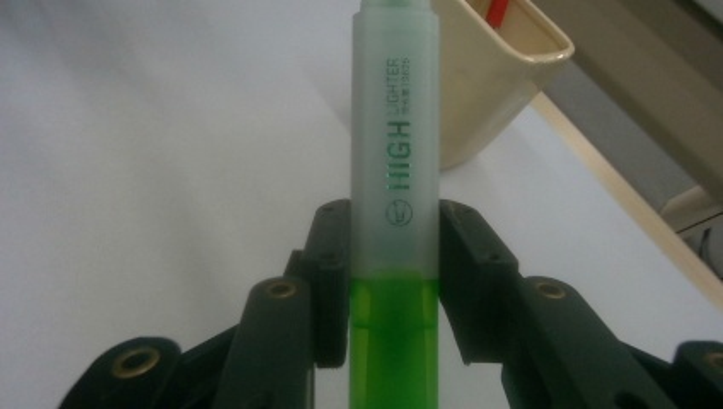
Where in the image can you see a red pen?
(493, 7)

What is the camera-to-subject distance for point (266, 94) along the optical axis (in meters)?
0.272

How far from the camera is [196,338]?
0.172m

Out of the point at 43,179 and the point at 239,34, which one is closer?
the point at 43,179

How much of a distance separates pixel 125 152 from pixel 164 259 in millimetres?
70

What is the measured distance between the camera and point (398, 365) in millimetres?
77

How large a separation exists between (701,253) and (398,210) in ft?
7.652

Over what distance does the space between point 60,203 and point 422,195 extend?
0.618 feet

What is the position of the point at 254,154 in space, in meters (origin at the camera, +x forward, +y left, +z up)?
(0.240, 0.069, 0.033)

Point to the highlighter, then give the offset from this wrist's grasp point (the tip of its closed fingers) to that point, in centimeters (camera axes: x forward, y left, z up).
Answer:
[394, 212], offset (-3.0, 0.1, 0.5)

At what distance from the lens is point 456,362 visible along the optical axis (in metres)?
0.214

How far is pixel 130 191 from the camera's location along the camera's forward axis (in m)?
0.197

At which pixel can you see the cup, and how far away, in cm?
(493, 77), 21.7 cm

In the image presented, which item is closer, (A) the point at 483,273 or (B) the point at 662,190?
(A) the point at 483,273

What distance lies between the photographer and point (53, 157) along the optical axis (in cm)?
19.1

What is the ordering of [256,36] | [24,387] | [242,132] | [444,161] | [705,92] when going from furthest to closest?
[705,92] > [256,36] > [444,161] > [242,132] > [24,387]

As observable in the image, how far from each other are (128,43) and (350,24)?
20.0 cm

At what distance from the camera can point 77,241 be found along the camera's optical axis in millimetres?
175

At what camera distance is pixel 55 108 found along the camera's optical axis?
0.205 meters

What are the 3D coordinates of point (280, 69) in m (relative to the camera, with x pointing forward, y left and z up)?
(0.292, 0.063, 0.107)
